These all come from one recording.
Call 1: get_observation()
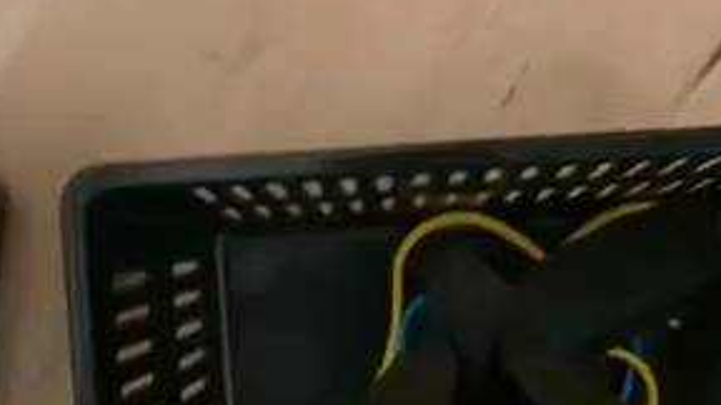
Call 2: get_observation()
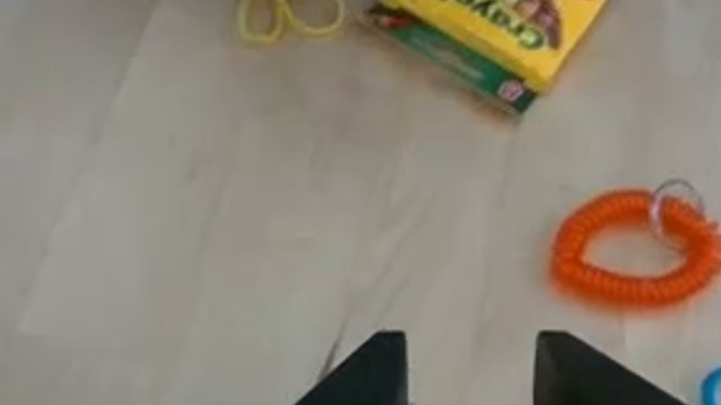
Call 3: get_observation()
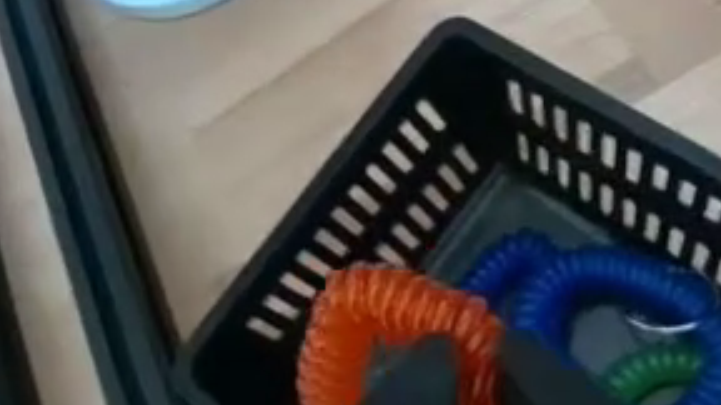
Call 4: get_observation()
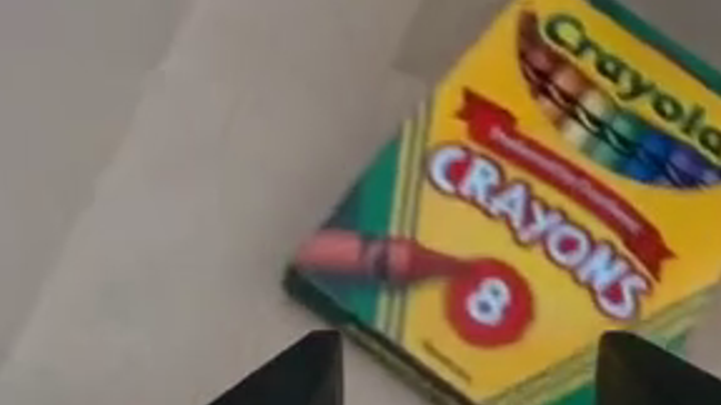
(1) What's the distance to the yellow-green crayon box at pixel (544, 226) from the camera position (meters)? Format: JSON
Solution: {"estimate_m": 0.159}
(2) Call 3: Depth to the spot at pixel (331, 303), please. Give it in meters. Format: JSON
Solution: {"estimate_m": 0.120}
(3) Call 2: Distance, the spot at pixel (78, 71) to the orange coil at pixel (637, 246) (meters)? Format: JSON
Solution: {"estimate_m": 0.206}
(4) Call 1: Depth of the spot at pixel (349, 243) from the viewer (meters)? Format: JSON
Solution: {"estimate_m": 0.194}
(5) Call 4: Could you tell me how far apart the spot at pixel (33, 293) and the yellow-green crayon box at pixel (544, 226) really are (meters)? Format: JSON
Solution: {"estimate_m": 0.097}
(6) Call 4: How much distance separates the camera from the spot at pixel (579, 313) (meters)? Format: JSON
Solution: {"estimate_m": 0.153}
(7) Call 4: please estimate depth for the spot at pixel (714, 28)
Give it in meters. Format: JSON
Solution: {"estimate_m": 0.212}
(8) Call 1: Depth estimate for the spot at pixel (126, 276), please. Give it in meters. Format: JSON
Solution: {"estimate_m": 0.157}
